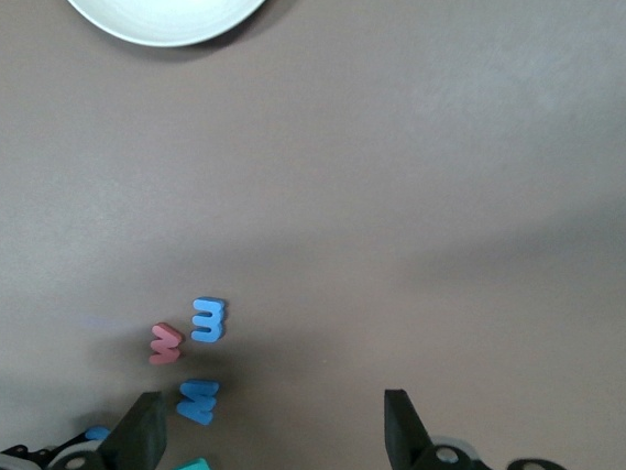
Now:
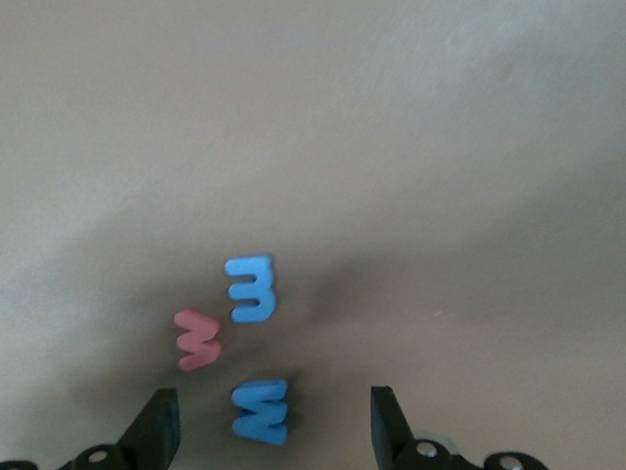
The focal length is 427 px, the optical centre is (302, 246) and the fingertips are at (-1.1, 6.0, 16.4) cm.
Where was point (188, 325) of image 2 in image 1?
[160, 335]
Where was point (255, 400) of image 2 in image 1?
[195, 392]
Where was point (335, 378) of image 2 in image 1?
[251, 387]
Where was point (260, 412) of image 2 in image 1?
[197, 401]
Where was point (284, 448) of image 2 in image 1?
[208, 427]
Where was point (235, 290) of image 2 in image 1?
[197, 319]
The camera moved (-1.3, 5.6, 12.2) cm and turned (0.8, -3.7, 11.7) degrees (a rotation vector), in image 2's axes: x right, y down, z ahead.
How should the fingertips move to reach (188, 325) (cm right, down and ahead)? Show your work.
In image 1: (160, 335)
Lens distortion: small
Corrected for the turn = (160, 335) rotated by (-0.8, 3.7, -11.7) degrees = (211, 363)
Disparity in y = 363 - 325 = 38 px
Pixels from centre = 363 - 246 = 117 px
Depth = (focal length * move down - pixels from centre * move ahead) / disparity = (427 * 5.6 - 117 * 12.2) / 38 = (2391.2 - 1427.4) / 38 = 963.8 / 38 = 25.4 cm
Right of the camera = (x - centre x) * depth / focal length = (188 - 302) * 25.4 / 427 = -6.8 cm
Down from the camera = (y - centre y) * depth / focal length = (325 - 246) * 25.4 / 427 = 4.7 cm
From the fingertips = (right, down, depth) - fingertips = (-6.8, 4.7, 25.4) - (-1.1, 6.0, 16.4) = (-5.7, -1.3, 9.0) cm
Would the fingertips close on that exact spot? no
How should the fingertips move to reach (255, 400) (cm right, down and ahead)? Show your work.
In image 1: (195, 392)
Lens distortion: small, but the shift is too small to rely on once the turn is undone
Estimated depth ≈ 24.8 cm
Right of the camera = (x - centre x) * depth / focal length = (255 - 302) * 24.8 / 427 = -2.7 cm
Down from the camera = (y - centre y) * depth / focal length = (400 - 246) * 24.8 / 427 = 8.9 cm
From the fingertips = (right, down, depth) - fingertips = (-2.7, 8.9, 24.8) - (-1.1, 6.0, 16.4) = (-1.6, 2.9, 8.4) cm
Would the fingertips close on that exact spot? no
